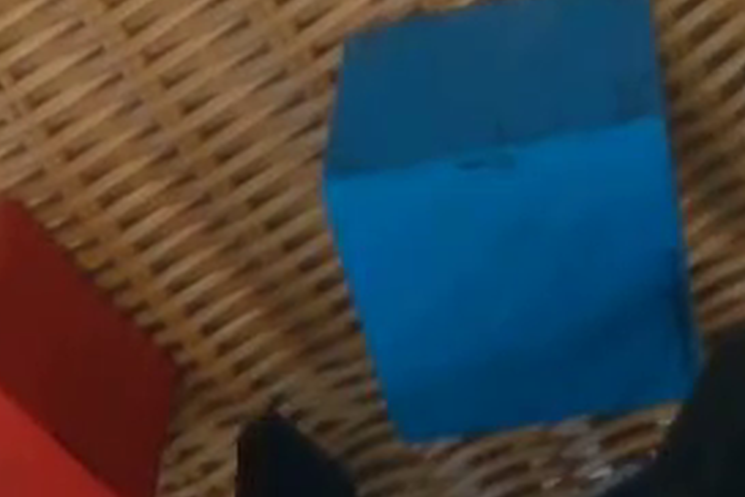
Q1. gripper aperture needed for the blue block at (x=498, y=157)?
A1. 4.9cm

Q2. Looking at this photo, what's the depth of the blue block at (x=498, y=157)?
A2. 23.5cm

